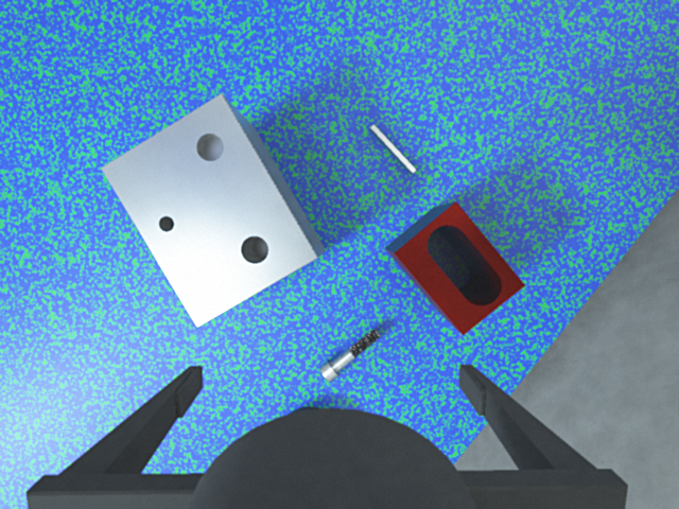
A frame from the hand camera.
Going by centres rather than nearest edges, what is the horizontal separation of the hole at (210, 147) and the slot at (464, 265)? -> 170 millimeters
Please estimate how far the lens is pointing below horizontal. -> 86 deg
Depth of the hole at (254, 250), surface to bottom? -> 31 millimeters
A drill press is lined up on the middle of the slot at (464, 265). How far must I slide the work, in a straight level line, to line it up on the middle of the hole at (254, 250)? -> 129 millimeters
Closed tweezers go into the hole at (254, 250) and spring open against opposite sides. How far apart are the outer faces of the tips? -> 17 millimeters
